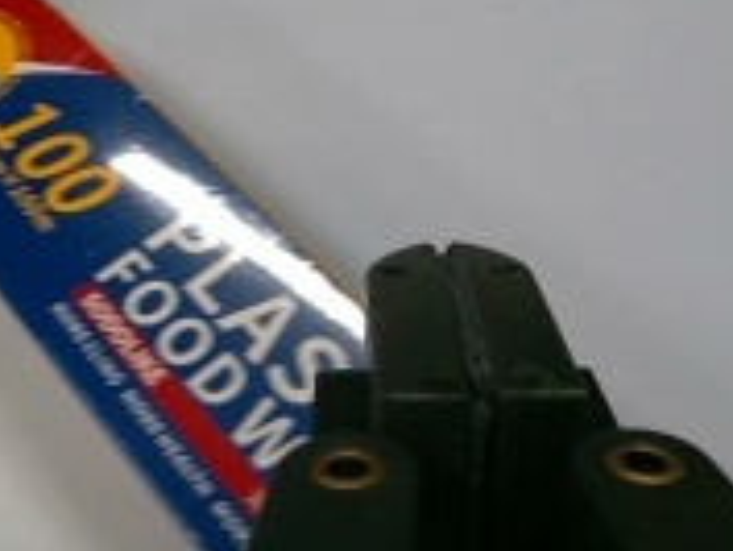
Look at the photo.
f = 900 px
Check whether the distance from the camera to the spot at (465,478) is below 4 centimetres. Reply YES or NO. NO
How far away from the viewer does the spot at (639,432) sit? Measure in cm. about 7.4 centimetres
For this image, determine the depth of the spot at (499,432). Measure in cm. about 7.7 centimetres
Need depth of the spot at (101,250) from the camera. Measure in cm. about 19.5 centimetres
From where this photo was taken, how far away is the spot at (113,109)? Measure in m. about 0.216 metres
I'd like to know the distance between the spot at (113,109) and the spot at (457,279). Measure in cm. about 13.9 centimetres
